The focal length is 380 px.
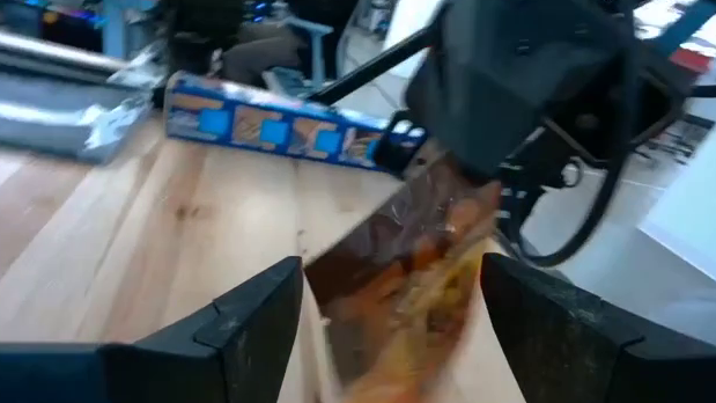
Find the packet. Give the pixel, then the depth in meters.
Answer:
(422, 270), 0.115 meters

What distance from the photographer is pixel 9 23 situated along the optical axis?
74.03 inches

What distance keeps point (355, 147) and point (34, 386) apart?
17.75 inches

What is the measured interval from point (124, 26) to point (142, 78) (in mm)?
1784

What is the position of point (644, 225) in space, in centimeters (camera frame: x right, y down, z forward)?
(140.7, 11.7, 182.9)

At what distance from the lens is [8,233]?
0.236 metres

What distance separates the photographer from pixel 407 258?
11.6cm

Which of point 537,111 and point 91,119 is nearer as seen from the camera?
point 537,111

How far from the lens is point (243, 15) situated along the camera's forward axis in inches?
17.35

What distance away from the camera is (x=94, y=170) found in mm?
319

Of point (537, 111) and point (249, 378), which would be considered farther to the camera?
point (537, 111)

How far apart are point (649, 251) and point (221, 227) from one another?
201.9 centimetres

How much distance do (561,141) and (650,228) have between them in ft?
6.825

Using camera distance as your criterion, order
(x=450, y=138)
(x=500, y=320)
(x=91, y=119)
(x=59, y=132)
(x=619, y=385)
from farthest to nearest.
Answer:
(x=91, y=119), (x=59, y=132), (x=450, y=138), (x=500, y=320), (x=619, y=385)

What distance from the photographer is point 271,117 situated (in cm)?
43.1

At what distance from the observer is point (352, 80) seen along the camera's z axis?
508 millimetres

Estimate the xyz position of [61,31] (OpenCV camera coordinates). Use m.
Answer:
(-1.514, -0.865, 1.884)

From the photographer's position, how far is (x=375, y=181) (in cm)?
47.4
